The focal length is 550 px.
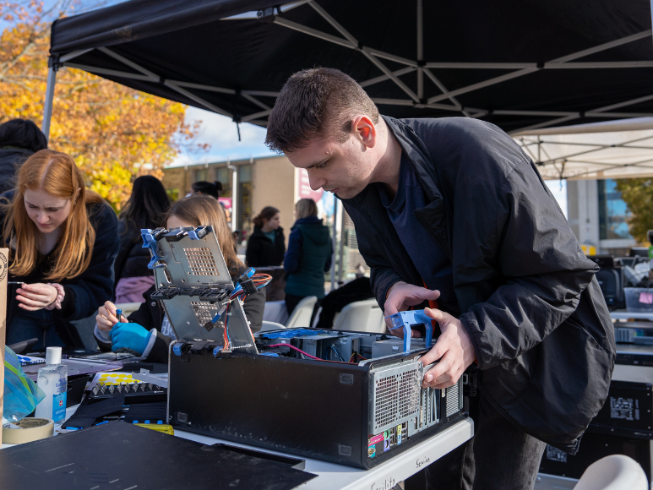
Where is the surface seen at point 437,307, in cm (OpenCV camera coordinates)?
(27, 15, 135)

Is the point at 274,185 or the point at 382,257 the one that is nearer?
the point at 382,257

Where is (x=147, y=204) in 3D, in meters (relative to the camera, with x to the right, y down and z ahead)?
(-1.12, -0.25, 3.45)

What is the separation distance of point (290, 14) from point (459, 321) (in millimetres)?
2573

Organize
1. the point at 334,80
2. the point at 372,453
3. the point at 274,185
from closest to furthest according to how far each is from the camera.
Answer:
1. the point at 372,453
2. the point at 334,80
3. the point at 274,185

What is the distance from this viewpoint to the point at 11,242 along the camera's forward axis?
228cm

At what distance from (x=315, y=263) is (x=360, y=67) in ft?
6.05

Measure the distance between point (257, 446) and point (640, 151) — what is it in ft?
22.6

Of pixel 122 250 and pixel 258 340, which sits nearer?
pixel 258 340

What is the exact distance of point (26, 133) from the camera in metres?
2.93

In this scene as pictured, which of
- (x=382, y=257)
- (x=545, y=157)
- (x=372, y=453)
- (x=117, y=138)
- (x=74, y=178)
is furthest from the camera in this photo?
(x=117, y=138)

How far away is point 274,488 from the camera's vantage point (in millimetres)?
811

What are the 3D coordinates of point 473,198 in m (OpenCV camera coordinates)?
(0.31, -0.10, 1.16)

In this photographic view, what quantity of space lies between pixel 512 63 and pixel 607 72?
66 cm

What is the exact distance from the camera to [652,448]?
8.01 feet

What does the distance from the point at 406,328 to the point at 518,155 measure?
470mm

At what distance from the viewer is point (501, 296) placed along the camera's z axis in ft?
3.74

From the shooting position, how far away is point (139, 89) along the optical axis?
4133 mm

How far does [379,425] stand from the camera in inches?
37.3

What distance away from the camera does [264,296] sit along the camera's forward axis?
2.44 m

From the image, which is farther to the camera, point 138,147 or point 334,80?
point 138,147

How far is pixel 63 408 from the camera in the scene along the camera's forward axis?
1.30m

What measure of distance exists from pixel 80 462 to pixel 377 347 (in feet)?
2.06
